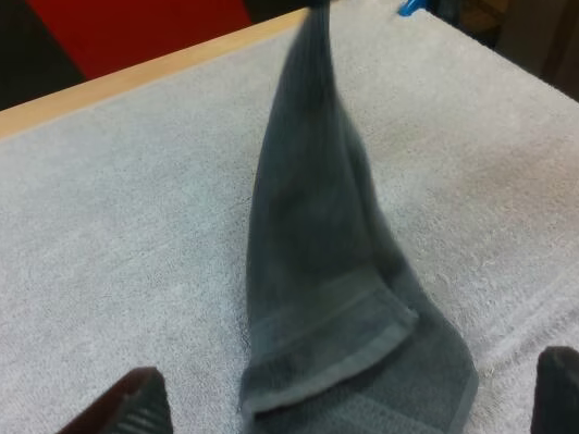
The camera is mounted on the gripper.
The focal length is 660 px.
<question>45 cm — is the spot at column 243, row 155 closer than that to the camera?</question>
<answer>Nope.</answer>
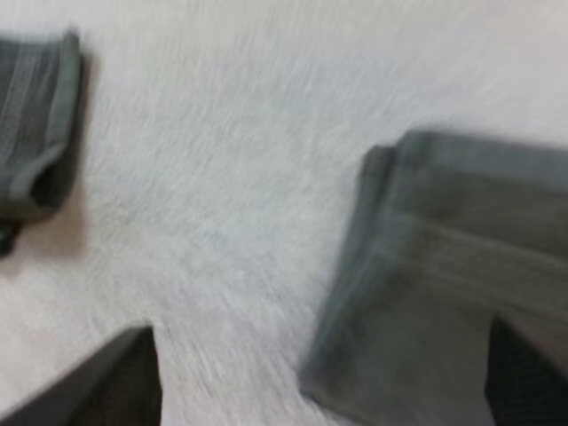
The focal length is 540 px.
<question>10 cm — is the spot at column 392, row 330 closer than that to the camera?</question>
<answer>Nope.</answer>
